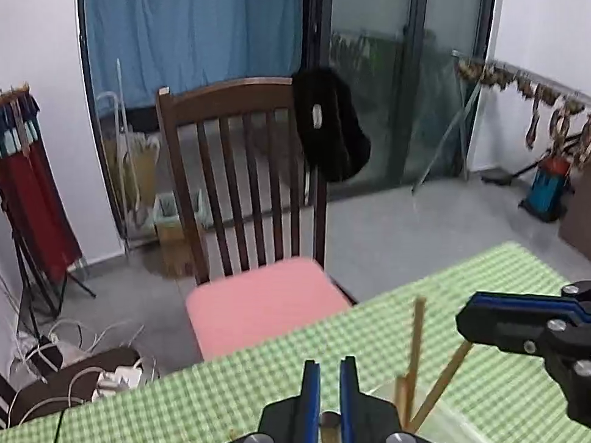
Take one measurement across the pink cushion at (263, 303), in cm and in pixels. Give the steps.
True span ~ 37.1 cm
Opposite edges: (191, 326), (333, 281)
Span in pixels = sqrt((333 - 191)**2 + (326 - 281)**2) = 149 px
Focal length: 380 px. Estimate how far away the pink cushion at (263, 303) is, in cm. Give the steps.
Depth = focal length * true span / span in pixels = 380 * 37.1 / 149 = 94.6 cm
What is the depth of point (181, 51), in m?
2.181
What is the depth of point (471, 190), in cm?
246.0
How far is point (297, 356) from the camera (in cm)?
46.7
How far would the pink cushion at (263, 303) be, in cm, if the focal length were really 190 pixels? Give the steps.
Depth = focal length * true span / span in pixels = 190 * 37.1 / 149 = 47.3 cm
